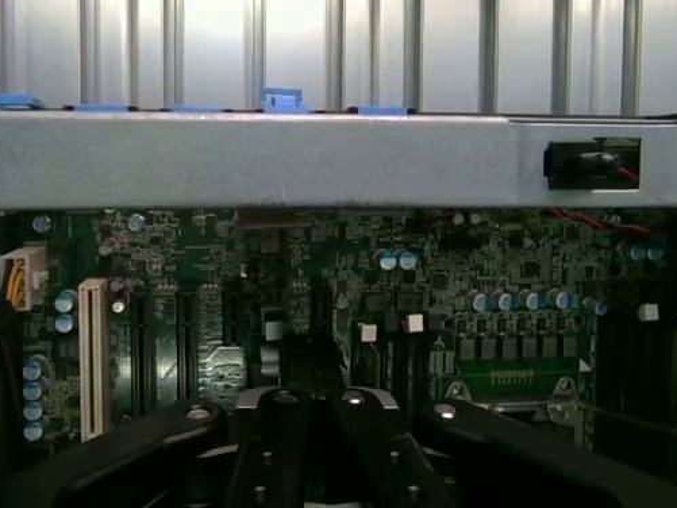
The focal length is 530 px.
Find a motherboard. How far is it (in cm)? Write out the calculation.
Position in the image: (476, 306)
Edges: (23, 330), (596, 324)
Size in pixels = sqrt((596 - 23)^2 + (330 - 324)^2) = 573 px
Actual size: about 27.2 cm
Distance = focal length * actual size / size in pixels = 530 * 27.2 / 573 = 25.2 cm
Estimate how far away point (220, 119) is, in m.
0.092
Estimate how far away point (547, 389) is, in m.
0.259
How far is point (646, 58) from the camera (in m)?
0.280
